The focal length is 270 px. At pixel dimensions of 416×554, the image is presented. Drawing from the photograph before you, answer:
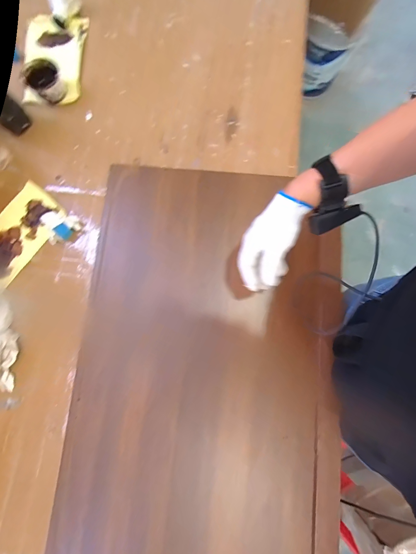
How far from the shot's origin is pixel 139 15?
2.266 ft

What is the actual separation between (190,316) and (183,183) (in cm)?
28.8

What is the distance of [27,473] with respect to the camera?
20.55 inches

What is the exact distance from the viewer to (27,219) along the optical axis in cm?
59.8

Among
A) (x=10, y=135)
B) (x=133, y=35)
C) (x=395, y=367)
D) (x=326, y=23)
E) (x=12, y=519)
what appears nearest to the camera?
(x=395, y=367)

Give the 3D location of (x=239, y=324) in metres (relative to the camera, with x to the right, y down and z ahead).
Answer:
(0.066, 0.100, 0.564)

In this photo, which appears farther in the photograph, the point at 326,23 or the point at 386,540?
the point at 326,23

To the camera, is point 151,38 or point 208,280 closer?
point 208,280

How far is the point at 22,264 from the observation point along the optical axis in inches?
22.72

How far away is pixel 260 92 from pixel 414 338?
0.620m

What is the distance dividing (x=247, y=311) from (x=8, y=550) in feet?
2.037

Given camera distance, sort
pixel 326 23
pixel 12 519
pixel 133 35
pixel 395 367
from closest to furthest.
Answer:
pixel 395 367
pixel 12 519
pixel 133 35
pixel 326 23

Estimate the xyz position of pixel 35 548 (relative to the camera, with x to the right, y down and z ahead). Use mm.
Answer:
(-317, 500, 494)

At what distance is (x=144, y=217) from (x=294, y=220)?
1.037 ft

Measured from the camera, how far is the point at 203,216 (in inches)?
22.83

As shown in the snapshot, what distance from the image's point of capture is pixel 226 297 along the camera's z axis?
0.558 metres

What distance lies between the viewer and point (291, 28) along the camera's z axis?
682 mm

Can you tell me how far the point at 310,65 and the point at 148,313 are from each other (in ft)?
5.555

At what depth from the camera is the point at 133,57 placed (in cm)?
66.0

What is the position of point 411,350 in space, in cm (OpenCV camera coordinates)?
(25.9, 9.3, 34.2)

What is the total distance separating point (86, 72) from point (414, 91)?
1.993m

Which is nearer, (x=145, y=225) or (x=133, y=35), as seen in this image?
(x=145, y=225)

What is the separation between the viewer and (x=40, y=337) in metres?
0.548
